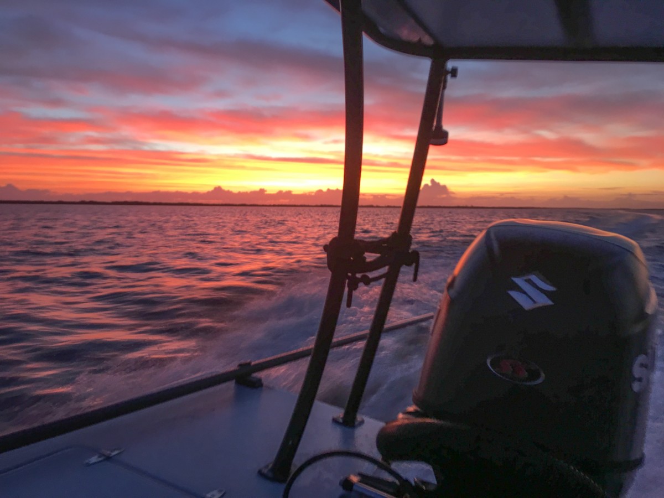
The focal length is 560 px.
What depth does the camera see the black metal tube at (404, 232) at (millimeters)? 1394 millimeters
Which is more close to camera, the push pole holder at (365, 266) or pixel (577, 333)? pixel (577, 333)
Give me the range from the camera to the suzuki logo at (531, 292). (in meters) 1.065 meters
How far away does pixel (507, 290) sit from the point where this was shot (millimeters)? 1083 millimeters
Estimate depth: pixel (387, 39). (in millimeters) 1305 millimeters
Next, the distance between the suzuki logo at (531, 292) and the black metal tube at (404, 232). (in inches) 15.9 inches
